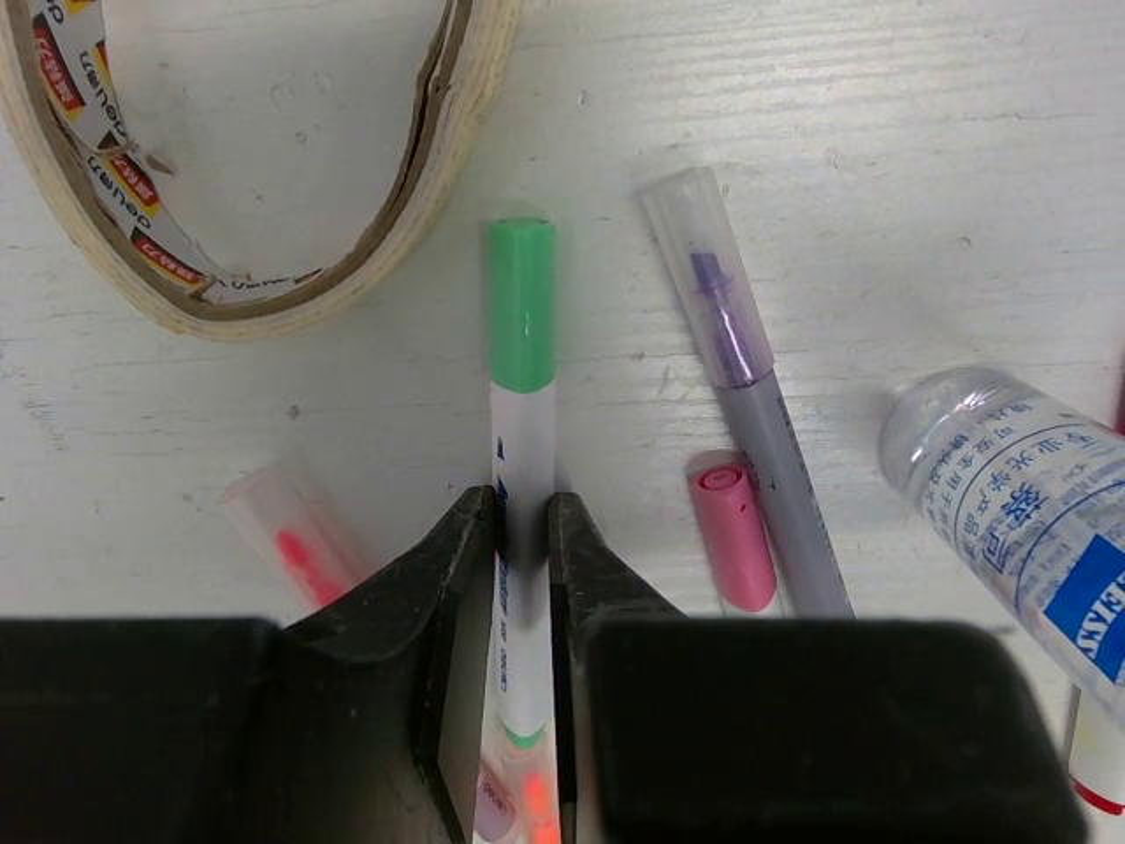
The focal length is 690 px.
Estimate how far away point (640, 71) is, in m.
0.117
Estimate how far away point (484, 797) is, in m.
0.178
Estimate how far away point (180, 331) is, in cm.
11.9
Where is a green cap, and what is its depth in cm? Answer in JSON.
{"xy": [521, 245], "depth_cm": 12.0}
